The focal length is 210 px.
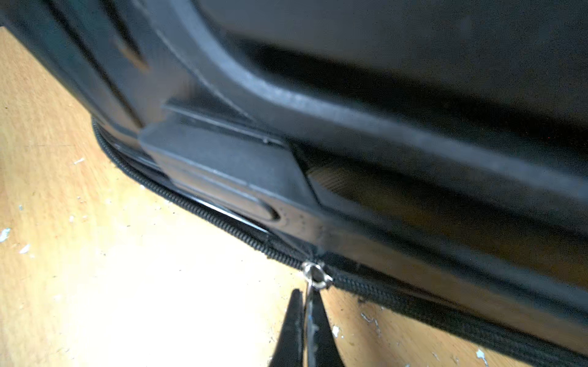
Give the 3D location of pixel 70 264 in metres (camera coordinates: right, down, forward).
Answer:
(-0.185, 0.063, 0.169)

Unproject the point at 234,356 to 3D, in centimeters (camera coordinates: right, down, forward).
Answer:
(-4.3, 11.7, 14.9)

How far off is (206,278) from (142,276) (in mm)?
52

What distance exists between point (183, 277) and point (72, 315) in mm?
79

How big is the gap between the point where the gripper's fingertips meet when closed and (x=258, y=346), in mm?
89

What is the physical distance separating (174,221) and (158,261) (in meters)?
0.033

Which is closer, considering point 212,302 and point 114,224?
point 212,302

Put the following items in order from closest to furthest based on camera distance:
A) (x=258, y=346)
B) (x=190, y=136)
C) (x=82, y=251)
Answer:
(x=190, y=136) → (x=258, y=346) → (x=82, y=251)

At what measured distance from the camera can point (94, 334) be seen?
150 millimetres

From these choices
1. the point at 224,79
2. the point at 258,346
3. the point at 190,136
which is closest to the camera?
the point at 224,79

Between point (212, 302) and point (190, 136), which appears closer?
point (190, 136)

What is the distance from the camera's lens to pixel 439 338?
16.3 centimetres

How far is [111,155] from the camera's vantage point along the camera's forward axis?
0.568 ft

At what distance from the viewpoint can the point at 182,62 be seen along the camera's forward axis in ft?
0.193

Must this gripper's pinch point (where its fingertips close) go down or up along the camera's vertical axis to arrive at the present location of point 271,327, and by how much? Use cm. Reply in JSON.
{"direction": "down", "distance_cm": 5.3}

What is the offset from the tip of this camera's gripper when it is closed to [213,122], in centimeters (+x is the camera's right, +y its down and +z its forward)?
(-2.8, -7.0, -2.5)

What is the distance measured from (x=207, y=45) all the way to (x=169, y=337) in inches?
7.27

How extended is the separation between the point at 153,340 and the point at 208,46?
0.189m

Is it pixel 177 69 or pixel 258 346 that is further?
pixel 258 346

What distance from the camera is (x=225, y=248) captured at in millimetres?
184

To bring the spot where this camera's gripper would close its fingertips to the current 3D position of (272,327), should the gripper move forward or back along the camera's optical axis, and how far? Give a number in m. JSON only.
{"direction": "forward", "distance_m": 0.063}

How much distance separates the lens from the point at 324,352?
0.211 ft

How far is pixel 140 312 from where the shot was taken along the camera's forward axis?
15.8 cm

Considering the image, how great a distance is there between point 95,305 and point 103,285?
13 millimetres

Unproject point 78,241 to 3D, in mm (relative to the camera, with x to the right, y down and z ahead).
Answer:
(-187, 47, 178)

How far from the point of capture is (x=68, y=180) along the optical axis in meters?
0.204

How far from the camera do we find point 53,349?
14.5cm
